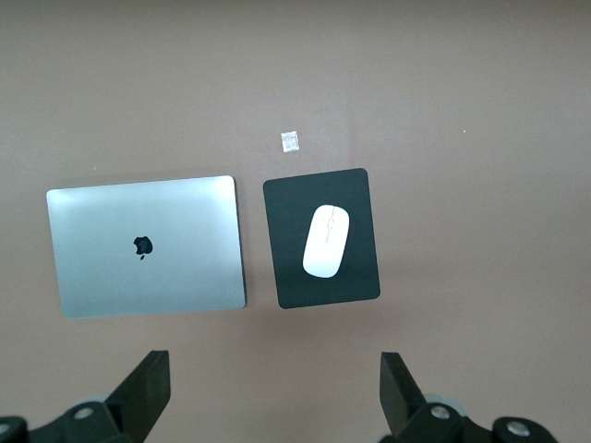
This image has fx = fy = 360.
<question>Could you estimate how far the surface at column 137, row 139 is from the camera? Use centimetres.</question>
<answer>I'd estimate 56.5 cm.</answer>
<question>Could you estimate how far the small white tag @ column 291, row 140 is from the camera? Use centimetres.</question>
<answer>I'd estimate 55.6 cm.</answer>
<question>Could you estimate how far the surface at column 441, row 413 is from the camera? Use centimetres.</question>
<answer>I'd estimate 10.2 cm.</answer>
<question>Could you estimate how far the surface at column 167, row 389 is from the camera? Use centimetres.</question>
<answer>I'd estimate 15.1 cm.</answer>
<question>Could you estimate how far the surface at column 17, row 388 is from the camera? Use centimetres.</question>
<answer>I'd estimate 61.5 cm.</answer>
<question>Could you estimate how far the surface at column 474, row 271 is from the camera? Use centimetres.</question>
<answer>I'd estimate 56.3 cm.</answer>
